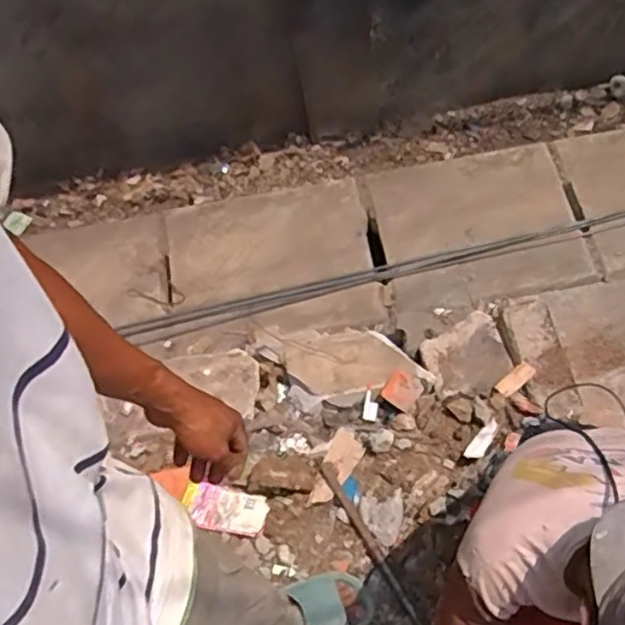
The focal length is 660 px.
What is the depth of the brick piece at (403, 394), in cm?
158.1
